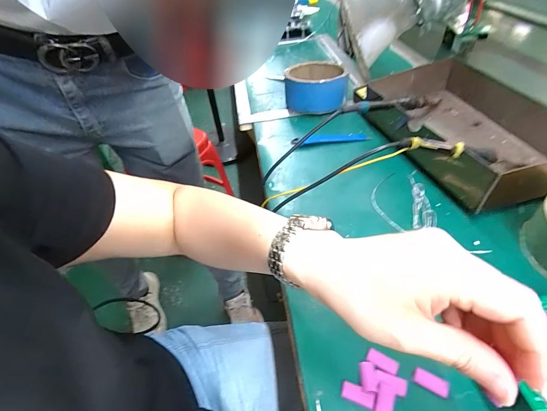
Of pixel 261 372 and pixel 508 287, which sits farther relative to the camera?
pixel 261 372

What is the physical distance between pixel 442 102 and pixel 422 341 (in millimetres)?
495

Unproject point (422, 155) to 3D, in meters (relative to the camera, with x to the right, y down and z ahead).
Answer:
(0.213, -0.071, 0.422)

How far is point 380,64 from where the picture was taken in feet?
2.549

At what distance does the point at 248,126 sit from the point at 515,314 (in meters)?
0.516

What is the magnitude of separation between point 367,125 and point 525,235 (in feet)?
0.956

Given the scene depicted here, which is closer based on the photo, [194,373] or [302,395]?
[302,395]

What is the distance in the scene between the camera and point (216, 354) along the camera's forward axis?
0.440 meters

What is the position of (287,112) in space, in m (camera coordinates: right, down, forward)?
(0.028, -0.184, 0.583)

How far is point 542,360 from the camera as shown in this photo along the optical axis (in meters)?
0.136

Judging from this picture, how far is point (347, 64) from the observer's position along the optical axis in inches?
29.15

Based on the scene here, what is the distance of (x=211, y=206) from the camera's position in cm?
30.8

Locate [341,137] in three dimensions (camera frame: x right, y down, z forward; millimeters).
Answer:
(112, -112, 490)

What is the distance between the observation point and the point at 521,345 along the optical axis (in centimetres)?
14.0

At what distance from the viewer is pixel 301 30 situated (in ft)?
3.092

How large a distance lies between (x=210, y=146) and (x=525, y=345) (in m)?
1.147

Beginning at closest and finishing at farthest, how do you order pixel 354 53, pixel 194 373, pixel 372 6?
pixel 194 373, pixel 372 6, pixel 354 53

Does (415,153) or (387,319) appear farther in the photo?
(415,153)

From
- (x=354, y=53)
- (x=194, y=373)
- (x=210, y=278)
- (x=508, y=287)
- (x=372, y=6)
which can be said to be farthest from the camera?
(x=210, y=278)

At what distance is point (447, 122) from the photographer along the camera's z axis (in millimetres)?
494

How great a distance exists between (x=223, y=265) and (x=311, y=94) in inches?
15.27

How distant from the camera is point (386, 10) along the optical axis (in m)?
0.556

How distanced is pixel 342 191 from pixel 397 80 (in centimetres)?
23.1
